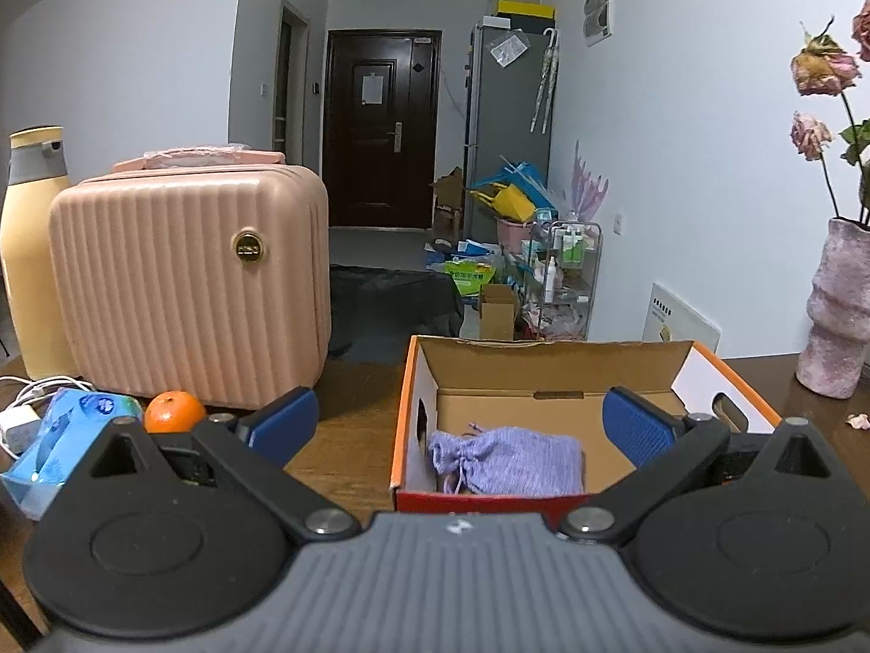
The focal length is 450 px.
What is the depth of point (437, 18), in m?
4.09
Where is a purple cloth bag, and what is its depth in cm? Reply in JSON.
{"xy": [505, 460], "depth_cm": 32.8}
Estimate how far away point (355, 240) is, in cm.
427.0
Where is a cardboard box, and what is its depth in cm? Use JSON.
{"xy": [498, 300], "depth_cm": 218.2}
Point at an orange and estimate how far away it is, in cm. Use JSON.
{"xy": [172, 411], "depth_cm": 31.9}
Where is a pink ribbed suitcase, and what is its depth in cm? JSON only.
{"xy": [192, 279], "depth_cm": 34.6}
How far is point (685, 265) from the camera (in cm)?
128.4
